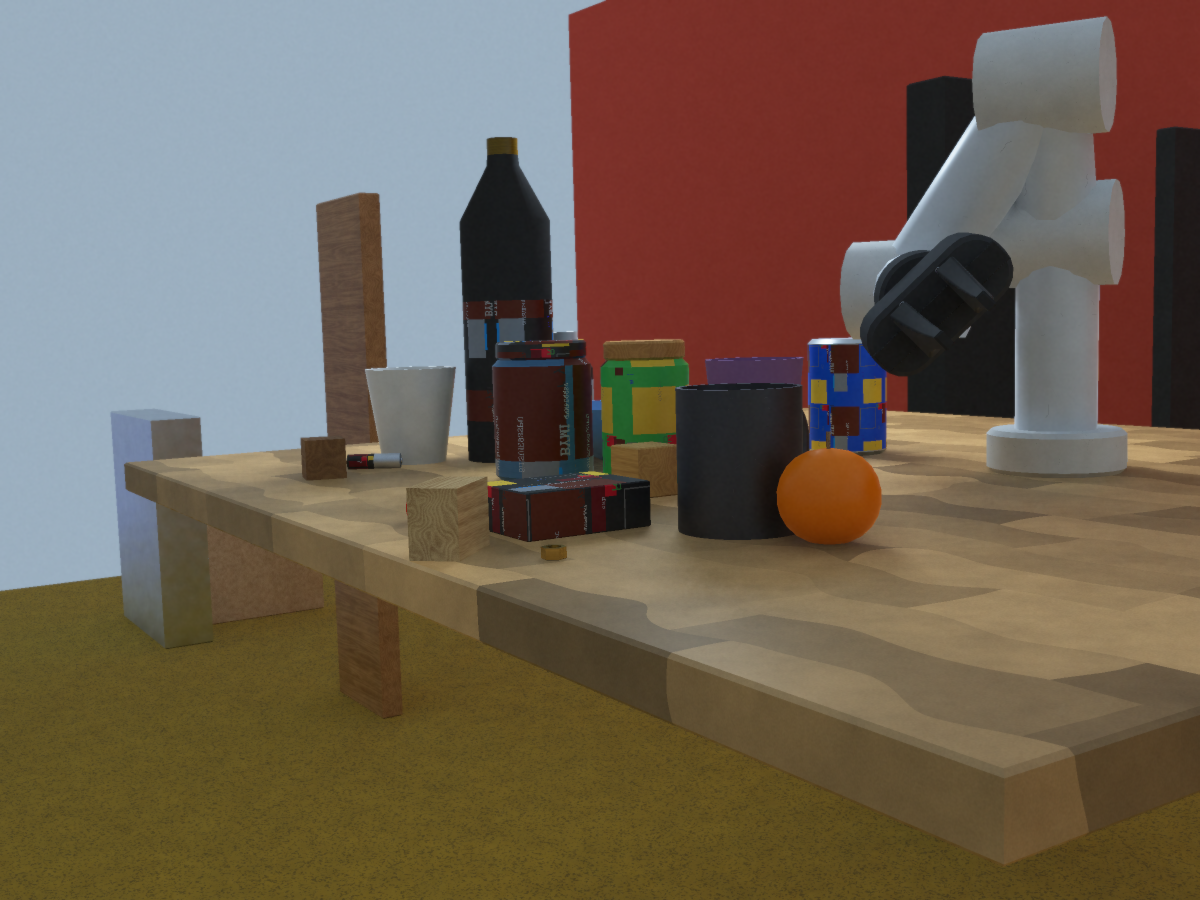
**Question:** When you look at this photo, can you tell me which of the two, the bottle near (501, 281) or the spot at (548, 762), is positioned farther away from the camera that took it?
A: the bottle near (501, 281)
B: the spot at (548, 762)
**Answer:** B: the spot at (548, 762)

**Question:** How far off is the block near (648, 465) from whoever took this picture?
A: 943 millimetres
B: 541 millimetres
C: 2869 millimetres
D: 1645 millimetres
**Answer:** A: 943 millimetres

**Question:** Please report the distance between the lens and the battery near (374, 461).
A: 4170 millimetres
B: 7812 millimetres
C: 1188 millimetres
D: 2225 millimetres
**Answer:** C: 1188 millimetres

**Question:** Between the spot at (1154, 539) and the spot at (1041, 468), what's closest to the camera?
A: the spot at (1041, 468)
B: the spot at (1154, 539)
**Answer:** B: the spot at (1154, 539)

**Question:** What's the camera depth reading for the spot at (248, 886)?
A: 2250 millimetres
B: 4465 millimetres
**Answer:** A: 2250 millimetres

**Question:** Is the distance from the camera to the spot at (1187, 614) greater than the distance to the spot at (951, 141)?
A: Yes
B: No
**Answer:** B: No

